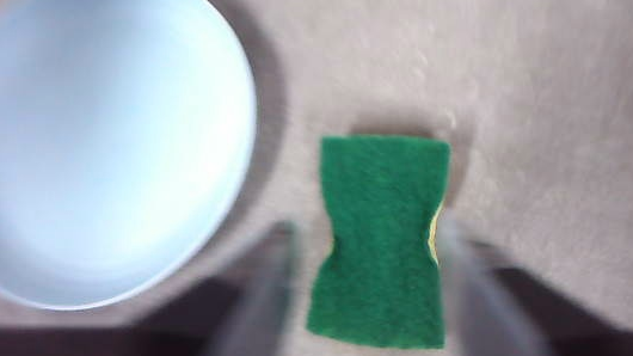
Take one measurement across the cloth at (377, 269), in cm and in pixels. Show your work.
True size ~ 9.9 cm
Endpoints: (375, 345), (382, 135)
Size in pixels = sqrt((382 - 375)**2 + (345 - 135)**2) = 210 px
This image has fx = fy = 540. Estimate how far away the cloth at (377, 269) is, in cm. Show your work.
Distance from the camera = focal length * true size / size in pixels = 540 * 9.9 / 210 = 25.5 cm
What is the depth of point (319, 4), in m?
0.33
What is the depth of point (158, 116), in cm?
32.2
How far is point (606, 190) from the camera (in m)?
0.28
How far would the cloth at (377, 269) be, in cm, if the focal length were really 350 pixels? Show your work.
Distance from the camera = focal length * true size / size in pixels = 350 * 9.9 / 210 = 16.5 cm
